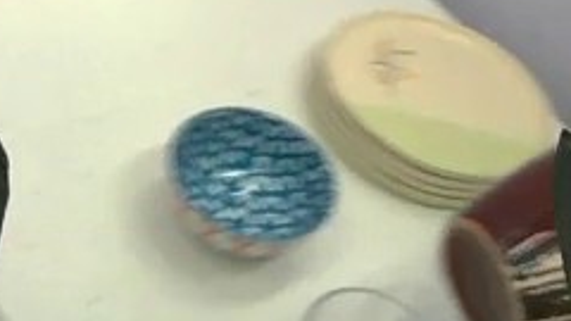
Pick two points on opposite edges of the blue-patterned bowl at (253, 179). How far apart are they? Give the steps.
True size ~ 11.3 cm
Edges: (210, 110), (289, 244)
Apparent size = sqrt((289 - 210)**2 + (244 - 110)**2) = 156 px
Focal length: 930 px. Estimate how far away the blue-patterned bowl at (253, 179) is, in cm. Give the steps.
Distance from the camera = focal length * true size / apparent size = 930 * 11.3 / 156 = 67.4 cm
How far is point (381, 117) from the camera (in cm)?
74.4
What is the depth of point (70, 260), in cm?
59.0
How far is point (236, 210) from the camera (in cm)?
64.0
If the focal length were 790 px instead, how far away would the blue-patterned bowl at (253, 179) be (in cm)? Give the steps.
Distance from the camera = focal length * true size / apparent size = 790 * 11.3 / 156 = 57.2 cm
